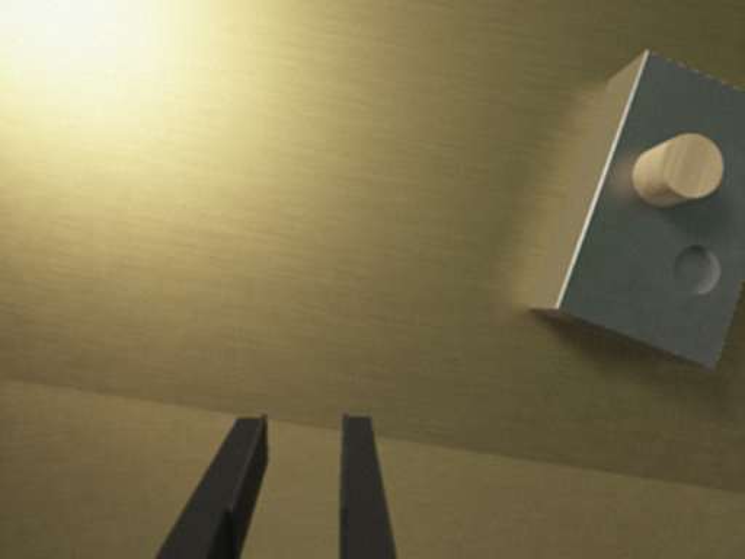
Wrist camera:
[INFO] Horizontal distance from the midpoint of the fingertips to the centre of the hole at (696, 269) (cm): 15
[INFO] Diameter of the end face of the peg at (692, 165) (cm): 2
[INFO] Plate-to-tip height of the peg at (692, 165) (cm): 2
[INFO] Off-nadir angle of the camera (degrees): 5
